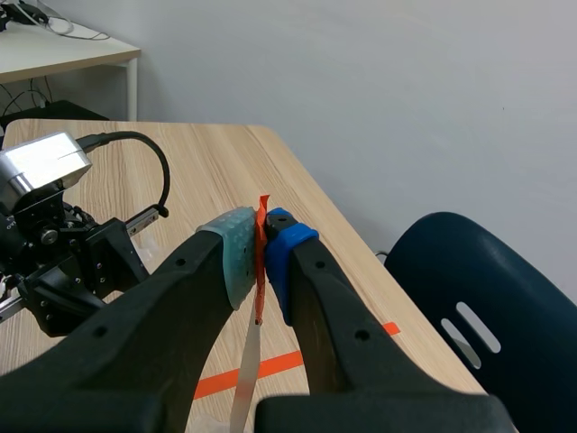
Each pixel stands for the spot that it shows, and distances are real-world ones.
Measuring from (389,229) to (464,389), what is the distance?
774 millimetres

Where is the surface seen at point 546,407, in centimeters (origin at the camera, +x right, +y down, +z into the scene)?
(40.2, 30.7, 55.3)

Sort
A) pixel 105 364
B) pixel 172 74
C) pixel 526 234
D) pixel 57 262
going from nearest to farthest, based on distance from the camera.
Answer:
pixel 105 364, pixel 57 262, pixel 526 234, pixel 172 74

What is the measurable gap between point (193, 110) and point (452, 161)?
91.6 centimetres

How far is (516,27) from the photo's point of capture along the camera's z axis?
0.834 meters

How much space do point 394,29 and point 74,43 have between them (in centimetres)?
101.0

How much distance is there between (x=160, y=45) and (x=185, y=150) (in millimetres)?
661

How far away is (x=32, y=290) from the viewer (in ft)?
0.797

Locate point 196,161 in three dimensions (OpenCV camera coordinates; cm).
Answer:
(-21.4, -11.6, 77.9)

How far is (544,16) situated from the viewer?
2.637 feet

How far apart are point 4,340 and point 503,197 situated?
1147 millimetres

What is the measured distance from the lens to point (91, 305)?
256 millimetres

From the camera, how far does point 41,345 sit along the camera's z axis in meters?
0.398

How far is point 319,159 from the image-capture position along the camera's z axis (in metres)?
1.213

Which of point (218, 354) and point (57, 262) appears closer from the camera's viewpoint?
point (57, 262)

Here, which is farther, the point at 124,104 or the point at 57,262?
the point at 124,104

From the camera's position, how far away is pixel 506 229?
1062mm

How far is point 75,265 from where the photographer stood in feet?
0.881

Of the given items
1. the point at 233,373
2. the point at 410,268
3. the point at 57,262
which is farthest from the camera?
the point at 410,268

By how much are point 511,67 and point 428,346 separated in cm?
74.5

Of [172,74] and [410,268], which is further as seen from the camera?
[172,74]

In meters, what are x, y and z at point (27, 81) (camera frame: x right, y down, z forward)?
(-1.041, -0.519, 1.358)

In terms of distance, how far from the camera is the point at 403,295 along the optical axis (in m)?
0.609
